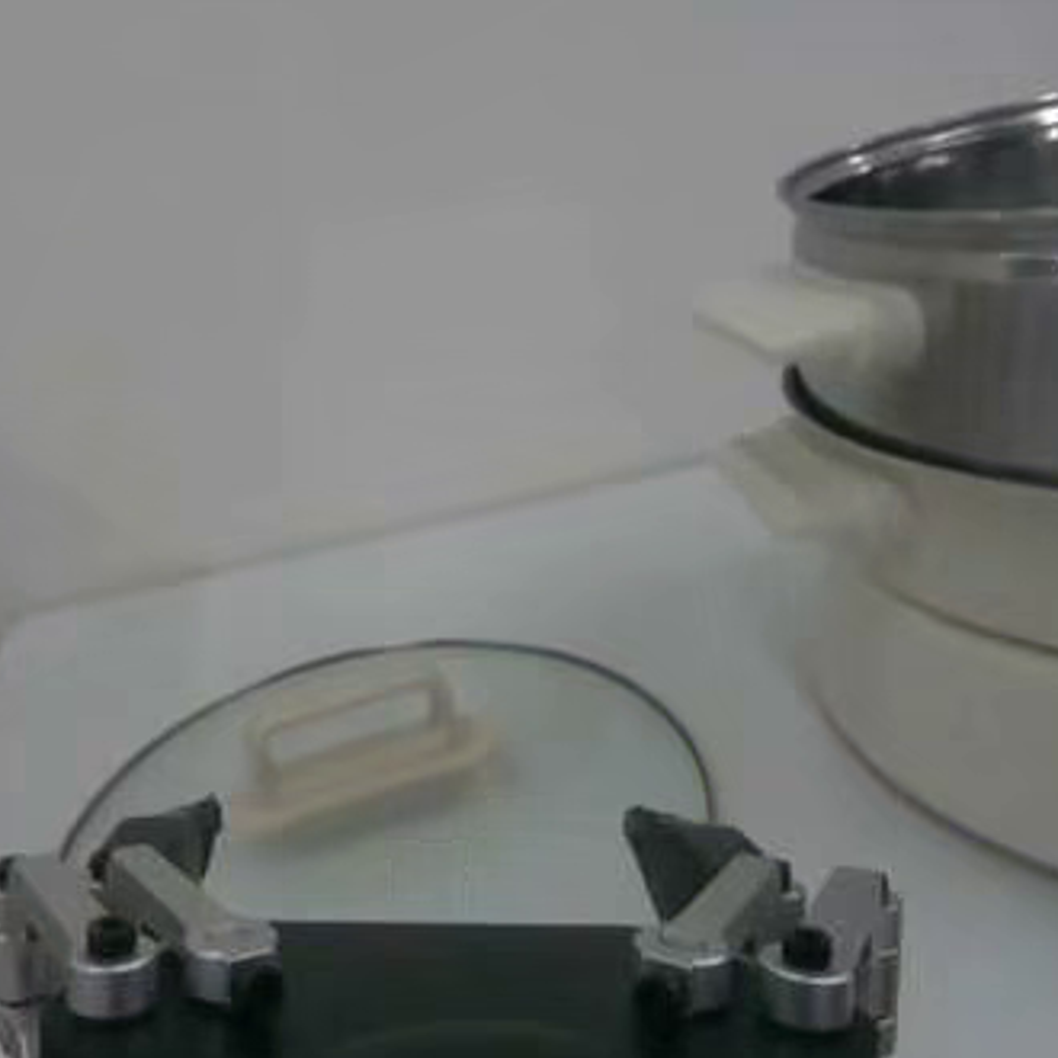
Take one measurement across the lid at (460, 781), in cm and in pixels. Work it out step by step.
Real size: about 27.6 cm
Edges: (118, 776), (707, 785)
Size in the image = sqrt((707 - 118)^2 + (785 - 776)^2) = 589 px
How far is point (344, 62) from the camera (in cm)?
59.9
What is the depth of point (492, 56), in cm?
60.2
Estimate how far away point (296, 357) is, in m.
0.669
